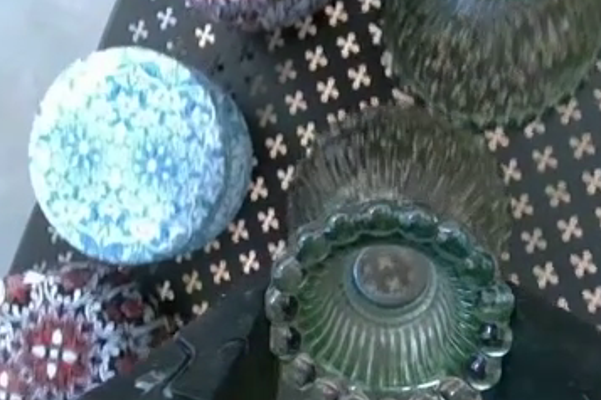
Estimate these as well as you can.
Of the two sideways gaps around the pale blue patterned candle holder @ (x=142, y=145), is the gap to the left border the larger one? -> No
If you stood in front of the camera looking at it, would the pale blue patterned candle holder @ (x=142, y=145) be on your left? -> No
